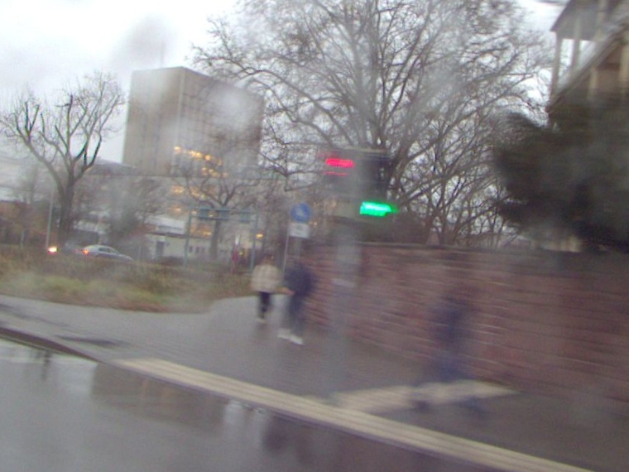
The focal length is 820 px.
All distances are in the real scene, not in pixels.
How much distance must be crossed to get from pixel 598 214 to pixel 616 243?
1.13 meters

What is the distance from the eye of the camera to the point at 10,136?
156ft

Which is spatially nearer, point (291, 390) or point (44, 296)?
point (291, 390)

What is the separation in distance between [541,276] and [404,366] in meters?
3.04

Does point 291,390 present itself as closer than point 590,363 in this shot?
Yes

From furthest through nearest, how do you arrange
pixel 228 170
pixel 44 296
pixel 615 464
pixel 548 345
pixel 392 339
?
pixel 228 170 > pixel 44 296 > pixel 392 339 > pixel 548 345 > pixel 615 464

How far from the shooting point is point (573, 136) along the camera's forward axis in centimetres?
1121

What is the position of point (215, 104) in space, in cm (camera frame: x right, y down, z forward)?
(-449, -567, 3734)

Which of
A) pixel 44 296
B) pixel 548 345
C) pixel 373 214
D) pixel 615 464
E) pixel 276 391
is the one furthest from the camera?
pixel 44 296

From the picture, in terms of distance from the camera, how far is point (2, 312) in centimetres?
1624

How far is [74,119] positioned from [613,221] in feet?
133

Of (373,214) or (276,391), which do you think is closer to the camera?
(373,214)

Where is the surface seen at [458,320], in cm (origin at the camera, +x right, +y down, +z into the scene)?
(184, 104, 1041)

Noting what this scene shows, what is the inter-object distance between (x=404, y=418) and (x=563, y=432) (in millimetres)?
2042

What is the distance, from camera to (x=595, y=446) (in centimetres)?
952

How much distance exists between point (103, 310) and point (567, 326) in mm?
10466

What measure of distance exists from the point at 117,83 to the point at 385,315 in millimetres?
34009

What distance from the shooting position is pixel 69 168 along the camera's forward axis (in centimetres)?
4760

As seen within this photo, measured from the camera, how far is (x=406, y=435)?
9.05 metres

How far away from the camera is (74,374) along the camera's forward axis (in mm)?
10173

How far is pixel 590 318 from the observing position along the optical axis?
42.2 feet

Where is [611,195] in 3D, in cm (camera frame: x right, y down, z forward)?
(413, -53, 1146)

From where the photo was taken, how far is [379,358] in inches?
630
